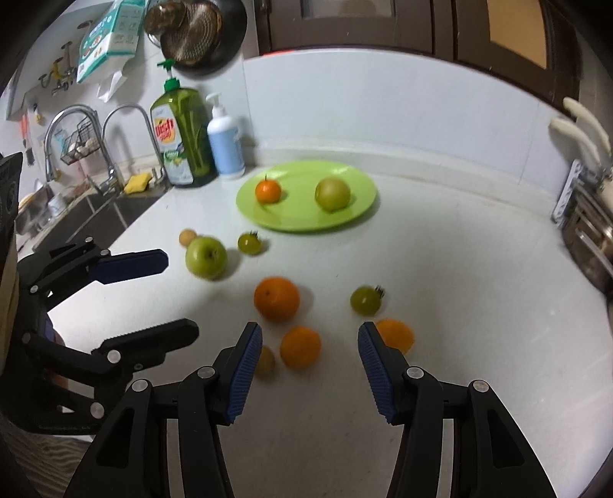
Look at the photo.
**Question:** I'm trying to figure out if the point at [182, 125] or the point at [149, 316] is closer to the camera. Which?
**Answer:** point at [149, 316]

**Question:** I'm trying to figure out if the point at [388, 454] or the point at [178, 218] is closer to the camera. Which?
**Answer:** point at [388, 454]

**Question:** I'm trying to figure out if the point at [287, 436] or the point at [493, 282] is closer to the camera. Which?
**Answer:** point at [287, 436]

